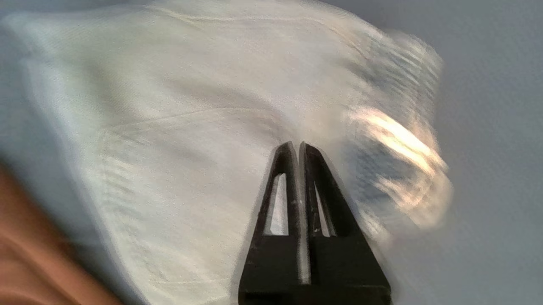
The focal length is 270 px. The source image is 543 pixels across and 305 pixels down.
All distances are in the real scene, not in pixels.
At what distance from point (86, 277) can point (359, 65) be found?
0.310 metres

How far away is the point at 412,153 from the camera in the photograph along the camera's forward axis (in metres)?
0.218

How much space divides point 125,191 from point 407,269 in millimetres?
263

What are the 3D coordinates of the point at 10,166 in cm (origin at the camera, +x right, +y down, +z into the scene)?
(-21.7, 1.0, 22.3)

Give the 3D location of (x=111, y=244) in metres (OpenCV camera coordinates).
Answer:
(-0.143, 0.080, 0.239)

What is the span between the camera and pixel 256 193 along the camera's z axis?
21.8cm

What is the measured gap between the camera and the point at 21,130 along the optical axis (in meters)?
0.218

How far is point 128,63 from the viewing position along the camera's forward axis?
214 millimetres

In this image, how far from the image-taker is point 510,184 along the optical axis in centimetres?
24.3

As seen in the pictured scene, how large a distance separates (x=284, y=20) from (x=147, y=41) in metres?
0.110

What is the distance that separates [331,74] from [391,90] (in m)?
0.053

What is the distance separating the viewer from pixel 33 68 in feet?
0.692

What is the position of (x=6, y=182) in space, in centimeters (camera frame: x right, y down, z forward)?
(-22.2, 2.4, 22.5)

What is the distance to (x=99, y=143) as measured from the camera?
0.709 ft

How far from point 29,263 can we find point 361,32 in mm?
343

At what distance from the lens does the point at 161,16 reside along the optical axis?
21.7 centimetres

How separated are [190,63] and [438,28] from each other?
203 millimetres

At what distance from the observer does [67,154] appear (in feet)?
0.723
